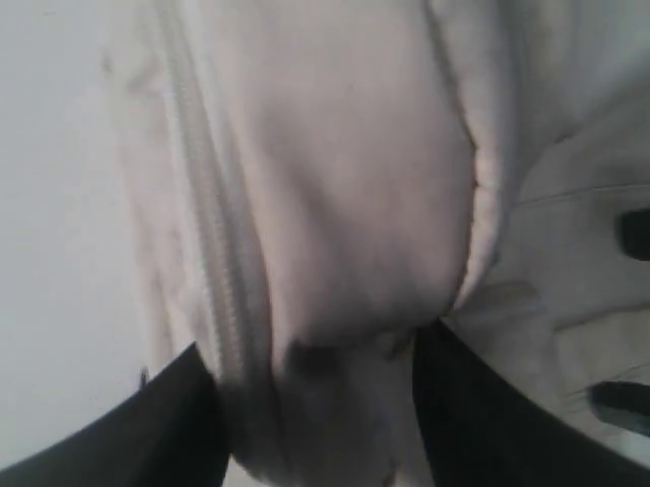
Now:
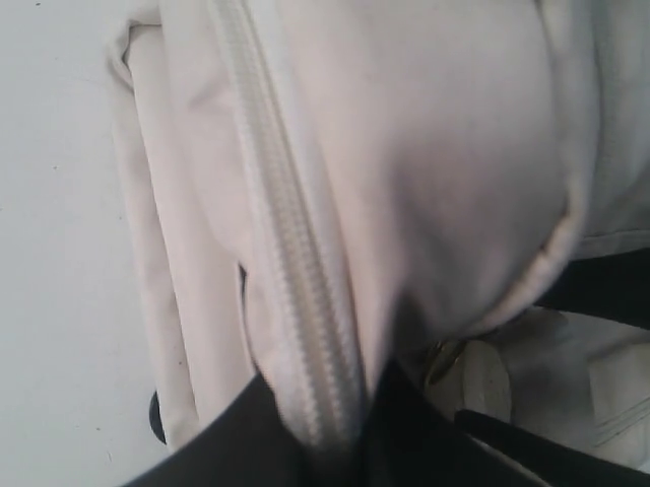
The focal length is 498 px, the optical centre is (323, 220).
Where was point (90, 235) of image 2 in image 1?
[97, 216]
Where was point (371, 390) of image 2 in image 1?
on the gripper
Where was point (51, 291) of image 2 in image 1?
[63, 266]
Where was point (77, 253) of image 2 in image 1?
[86, 231]
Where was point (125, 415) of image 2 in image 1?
[132, 377]
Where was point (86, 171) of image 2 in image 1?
[92, 159]
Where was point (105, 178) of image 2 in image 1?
[109, 164]
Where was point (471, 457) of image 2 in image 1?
on the gripper
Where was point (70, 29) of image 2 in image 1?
[74, 32]
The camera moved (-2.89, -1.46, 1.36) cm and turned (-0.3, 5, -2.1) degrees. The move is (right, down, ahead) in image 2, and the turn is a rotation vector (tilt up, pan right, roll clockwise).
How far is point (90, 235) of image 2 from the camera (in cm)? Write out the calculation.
Match in image 1: (97, 216)
Lens distortion: small
Without the rotation = (97, 216) rotated by (0.3, -5, 2.1) degrees = (43, 204)
Disparity in x = 43 - 90 = -47 px
Pixels from centre = 43 - 323 = -280 px
Depth = (focal length · move right - pixels from centre · move ahead) / disparity = (498 · (-2.89) - (-280) · 1.36) / (-47) = (-1439.22 - (-380.8)) / (-47) = -1058.42 / (-47) = 22.5 cm
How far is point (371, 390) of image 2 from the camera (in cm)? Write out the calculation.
Match in image 1: it moves with the camera, so can't triangulate
Depth by eye ≈ 8.3 cm
